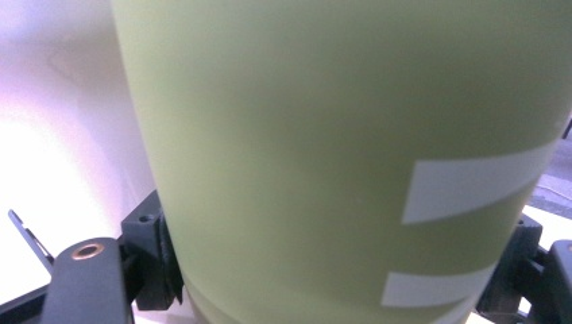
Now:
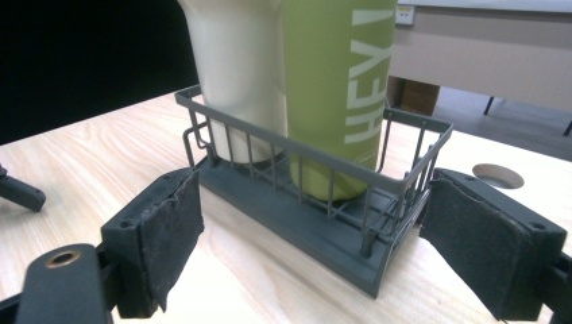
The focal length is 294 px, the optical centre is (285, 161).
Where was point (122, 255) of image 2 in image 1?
on the gripper
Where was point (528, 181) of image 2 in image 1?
out of view
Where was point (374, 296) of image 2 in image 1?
out of view
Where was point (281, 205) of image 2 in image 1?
out of view
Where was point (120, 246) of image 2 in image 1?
on the gripper
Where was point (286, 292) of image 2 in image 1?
out of view
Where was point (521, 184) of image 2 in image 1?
out of view
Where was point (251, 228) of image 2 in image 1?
out of view
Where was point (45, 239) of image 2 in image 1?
out of view
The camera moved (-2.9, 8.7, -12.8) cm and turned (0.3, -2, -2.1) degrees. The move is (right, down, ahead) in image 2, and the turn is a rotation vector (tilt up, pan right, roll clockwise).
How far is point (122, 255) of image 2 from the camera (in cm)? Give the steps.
In image 1: it moves with the camera, so can't triangulate
Depth ≈ 6.4 cm
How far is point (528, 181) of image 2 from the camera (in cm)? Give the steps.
In image 1: out of view, so can't triangulate
Depth ≈ 31.6 cm
